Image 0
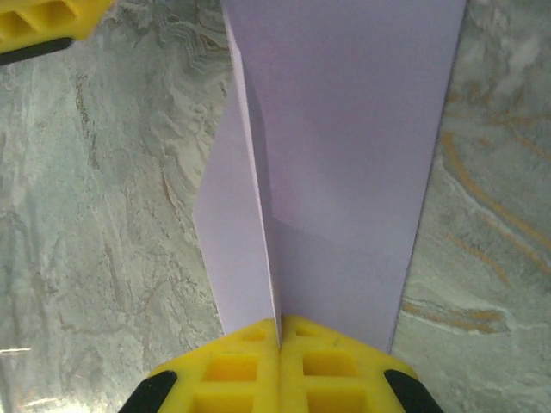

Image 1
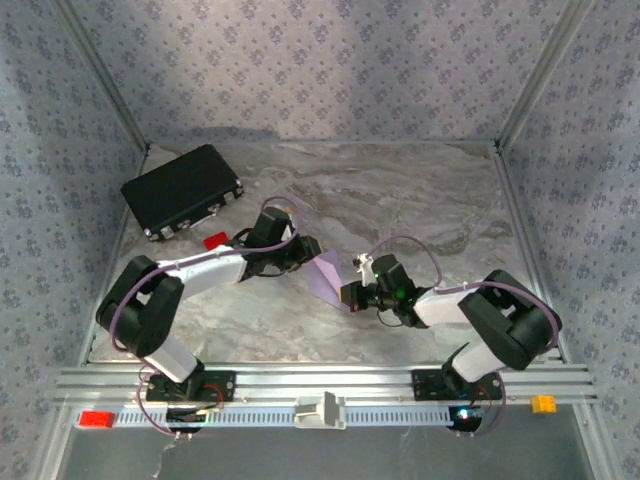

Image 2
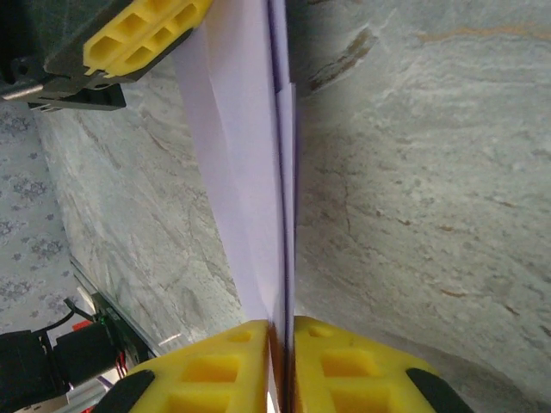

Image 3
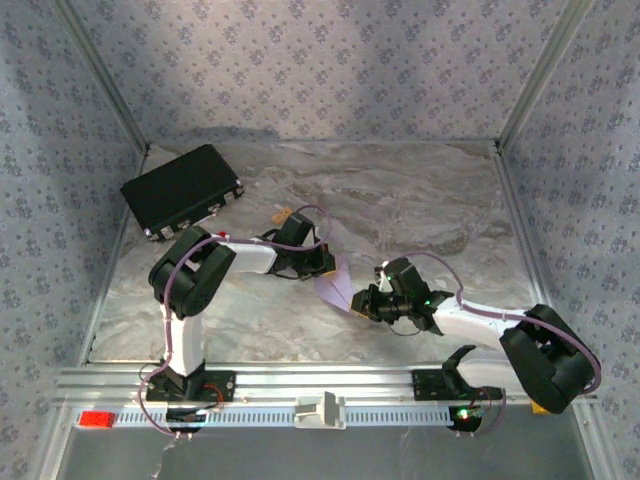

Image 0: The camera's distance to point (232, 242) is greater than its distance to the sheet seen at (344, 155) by two centimetres.
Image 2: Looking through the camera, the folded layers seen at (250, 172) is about twelve centimetres away.
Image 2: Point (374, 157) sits nine centimetres from the camera.
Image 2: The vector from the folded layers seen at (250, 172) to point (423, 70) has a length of seven centimetres.
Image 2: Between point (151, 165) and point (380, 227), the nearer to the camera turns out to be point (380, 227).
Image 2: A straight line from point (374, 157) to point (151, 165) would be sixteen centimetres long.
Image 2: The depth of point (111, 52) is eleven centimetres.
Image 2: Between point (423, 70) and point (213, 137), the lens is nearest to point (423, 70).
